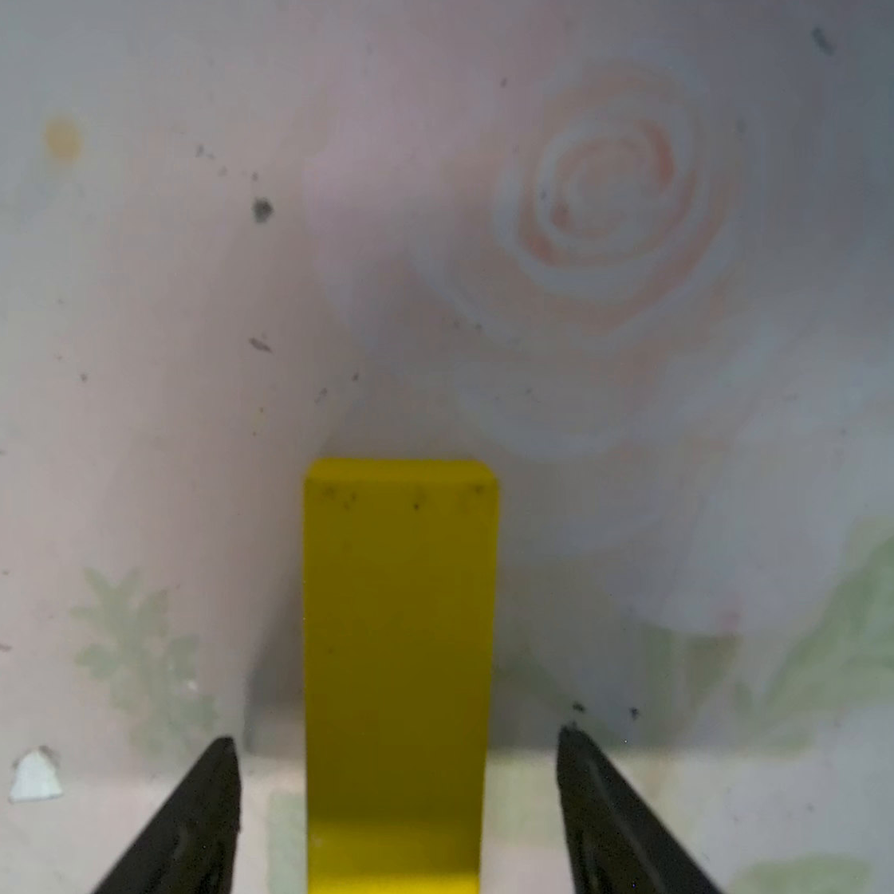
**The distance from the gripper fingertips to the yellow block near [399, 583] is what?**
~3.3 cm

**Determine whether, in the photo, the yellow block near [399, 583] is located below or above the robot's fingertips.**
above

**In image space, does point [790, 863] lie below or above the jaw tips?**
below

